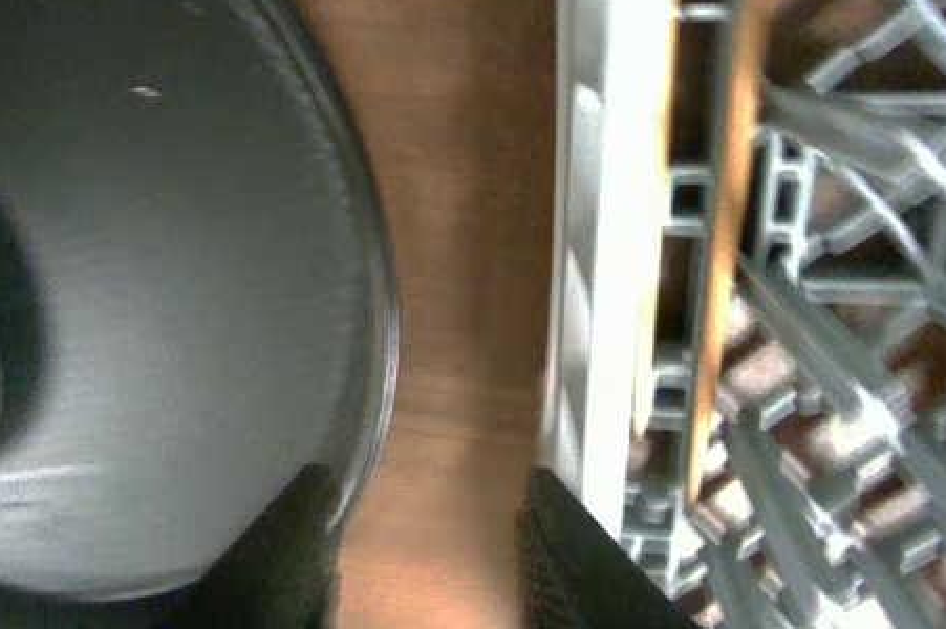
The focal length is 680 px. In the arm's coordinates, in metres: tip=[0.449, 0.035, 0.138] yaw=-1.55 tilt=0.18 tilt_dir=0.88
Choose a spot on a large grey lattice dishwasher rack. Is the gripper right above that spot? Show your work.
Large grey lattice dishwasher rack: pixel (898, 166)
Spot straight below the gripper: (487, 220)
Error right in the image ≈ 0.085 m
Error up in the image ≈ 0.037 m
Image right, in the arm's axes = (cos(yaw), sin(yaw)) = (cos(-1.55), sin(-1.55)) = (0.021, -1.000)
Image up, in the arm's axes = (-sin(yaw), cos(yaw)) = (1.000, 0.021)
Move = error right × image right + error up × image up = 0.085 × (0.021, -1.000) + 0.037 × (1.000, 0.021) = (0.039, -0.084) m
New position = tip + move = (0.449, 0.035) + (0.039, -0.084) = (0.488, -0.049) m
Length of the move = √(0.039² + (-0.084)²) = 0.093 m
Lined up (within 0.02 m)? 0.093 ≥ 0.02, so no
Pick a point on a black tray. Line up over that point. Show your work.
Black tray: pixel (36, 49)
Spot straight below the gripper: (487, 220)
Error right in the image ≈ -0.160 m
Error up in the image ≈ 0.057 m
Image right, in the arm's axes = (cos(yaw), sin(yaw)) = (cos(-1.55), sin(-1.55)) = (0.021, -1.000)
Image up, in the arm's axes = (-sin(yaw), cos(yaw)) = (1.000, 0.021)
Move = error right × image right + error up × image up = -0.160 × (0.021, -1.000) + 0.057 × (1.000, 0.021) = (0.054, 0.161) m
New position = tip + move = (0.449, 0.035) + (0.054, 0.161) = (0.503, 0.196) m
Length of the move = √(0.054² + 0.161²) = 0.170 m
Lined up to begin with (within 0.02 m)? 0.170 ≥ 0.02, so no
